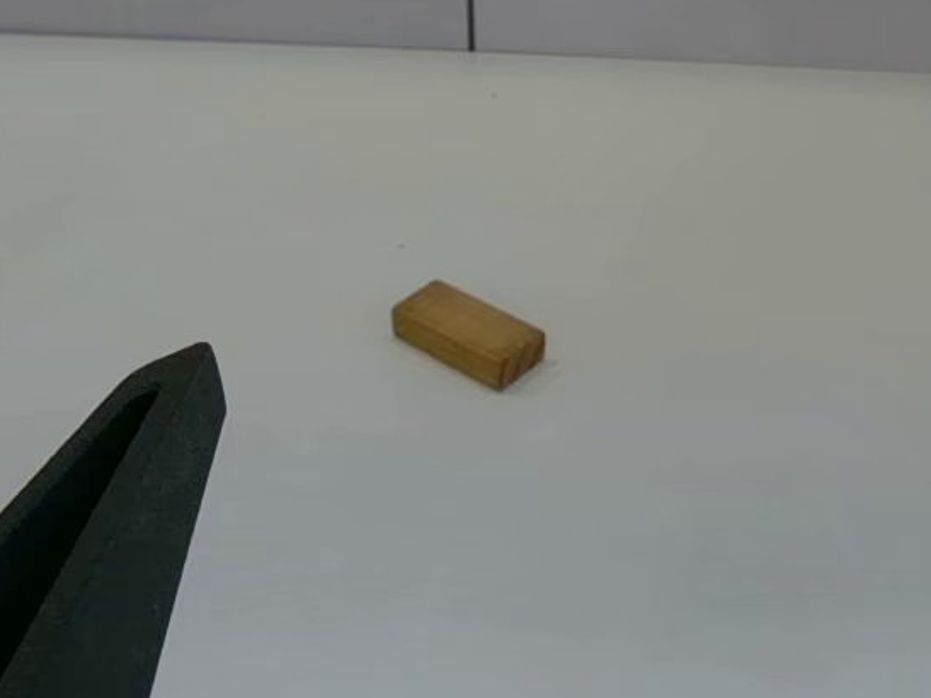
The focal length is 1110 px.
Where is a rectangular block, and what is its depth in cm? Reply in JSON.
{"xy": [450, 322], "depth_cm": 44.1}
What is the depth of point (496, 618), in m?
0.354
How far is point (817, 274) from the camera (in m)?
0.507
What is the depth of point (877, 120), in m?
0.631
